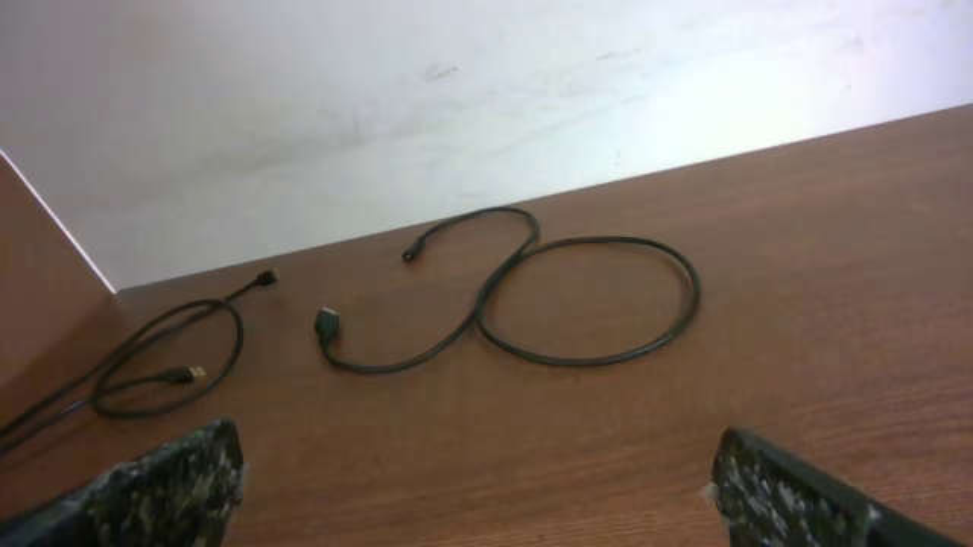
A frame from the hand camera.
Measure how far the small plug at (326, 324) is from the gripper's fingertips.
[A] 39.0 cm
[B] 19.9 cm
[C] 27.8 cm
[D] 54.6 cm
Answer:
A
